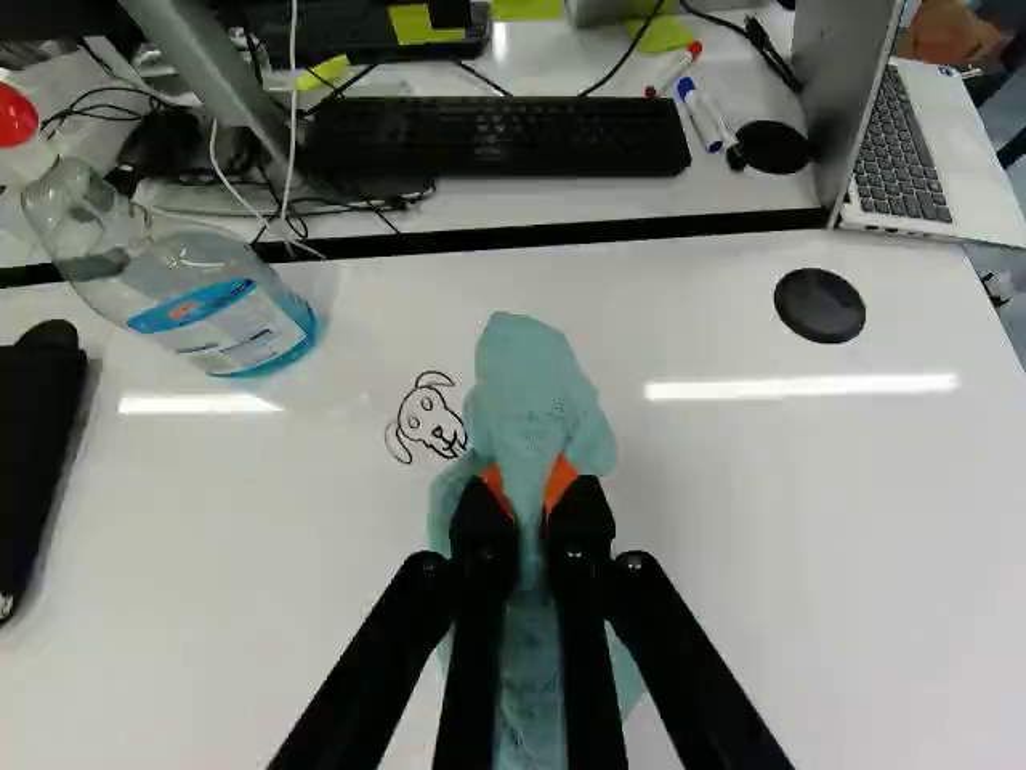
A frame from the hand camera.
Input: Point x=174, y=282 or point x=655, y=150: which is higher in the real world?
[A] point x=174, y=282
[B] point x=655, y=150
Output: A
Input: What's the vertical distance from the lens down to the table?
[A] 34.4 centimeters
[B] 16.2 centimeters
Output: A
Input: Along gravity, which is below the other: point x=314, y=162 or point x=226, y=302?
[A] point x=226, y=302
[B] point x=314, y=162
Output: B
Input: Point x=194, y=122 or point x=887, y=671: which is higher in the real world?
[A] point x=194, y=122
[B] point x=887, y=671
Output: A
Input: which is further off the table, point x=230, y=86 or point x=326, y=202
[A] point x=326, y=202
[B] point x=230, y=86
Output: B
